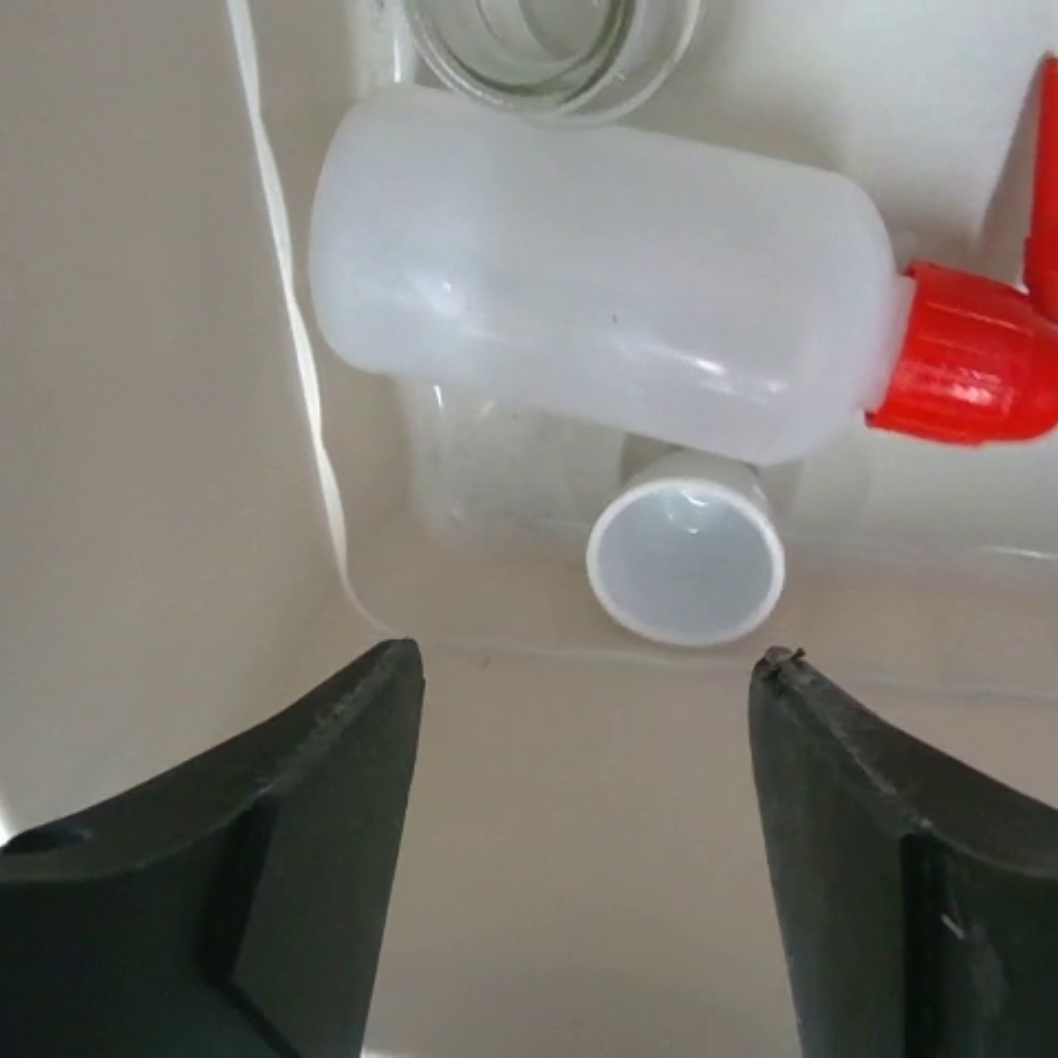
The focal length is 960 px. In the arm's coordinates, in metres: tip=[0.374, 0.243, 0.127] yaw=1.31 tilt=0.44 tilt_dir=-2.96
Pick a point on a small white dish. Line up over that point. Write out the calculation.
Small white dish: at (684, 547)
Where the gripper would land: (643, 479)
Gap right in the picture: about 0.009 m
Gap up in the picture: about -0.019 m
Picture right, in the arm's axes = (cos(yaw), sin(yaw)) = (cos(1.31), sin(1.31)) = (0.258, 0.966)
Picture up, in the arm's axes = (-sin(yaw), cos(yaw)) = (-0.966, 0.258)
Move = gap right * picture right + gap up * picture up = 0.009 * (0.258, 0.966) + (-0.019) * (-0.966, 0.258) = (0.021, 0.004) m
Goal = tip + move = (0.374, 0.243) + (0.021, 0.004) = (0.395, 0.247) m
Length of the move = sqrt(0.021^2 + 0.004^2) = 0.021 m
Lined up before the move (within 0.02 m)? 0.021 >= 0.02, so no
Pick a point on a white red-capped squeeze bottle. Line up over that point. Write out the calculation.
White red-capped squeeze bottle: at (600, 287)
Where the gripper would land: (643, 479)
Gap right in the picture: about -0.007 m
Gap up in the picture: about 0.044 m
Picture right, in the arm's axes = (cos(yaw), sin(yaw)) = (cos(1.31), sin(1.31)) = (0.258, 0.966)
Picture up, in the arm's axes = (-sin(yaw), cos(yaw)) = (-0.966, 0.258)
Move = gap right * picture right + gap up * picture up = -0.007 * (0.258, 0.966) + 0.044 * (-0.966, 0.258) = (-0.044, 0.005) m
Goal = tip + move = (0.374, 0.243) + (-0.044, 0.005) = (0.330, 0.248) m
Length of the move = sqrt((-0.044)^2 + 0.005^2) = 0.044 m
Lined up before the move (within 0.02 m)? 0.044 >= 0.02, so no
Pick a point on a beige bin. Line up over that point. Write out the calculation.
Beige bin: at (5, 331)
Where the gripper would land: (643, 479)
Gap right in the picture: about -0.076 m
Gap up in the picture: about 0.051 m
Picture right, in the arm's axes = (cos(yaw), sin(yaw)) = (cos(1.31), sin(1.31)) = (0.258, 0.966)
Picture up, in the arm's axes = (-sin(yaw), cos(yaw)) = (-0.966, 0.258)
Move = gap right * picture right + gap up * picture up = -0.076 * (0.258, 0.966) + 0.051 * (-0.966, 0.258) = (-0.069, -0.060) m
Goal = tip + move = (0.374, 0.243) + (-0.069, -0.060) = (0.305, 0.183) m
Length of the move = sqrt((-0.069)^2 + (-0.060)^2) = 0.091 m
Lined up before the move (within 0.02 m)? 0.091 >= 0.02, so no
